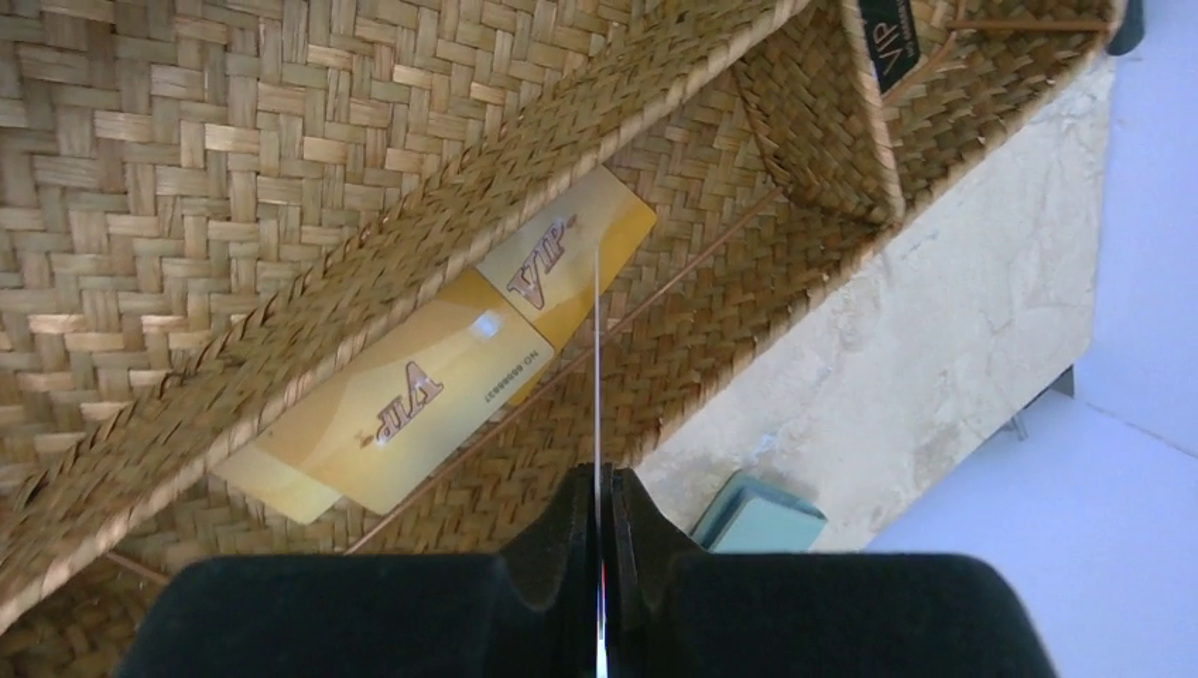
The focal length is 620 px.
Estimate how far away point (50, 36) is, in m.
0.130
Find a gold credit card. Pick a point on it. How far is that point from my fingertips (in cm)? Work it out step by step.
Where the fingertips would meet: pixel (600, 497), depth ≈ 14.6 cm
Gold credit card: pixel (389, 417), depth ≈ 20.2 cm
Forward = object depth - fingertip depth = 20.2 - 14.6 = 5.6 cm
Right of the fingertips ≈ -7.0 cm
Down from the fingertips ≈ -1.2 cm
Total distance = √(forward² + right² + down²) = √(5.6² + (-7.0)² + (-1.2)²) = 9.0 cm
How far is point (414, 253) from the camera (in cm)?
14.9
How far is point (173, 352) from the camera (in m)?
0.168
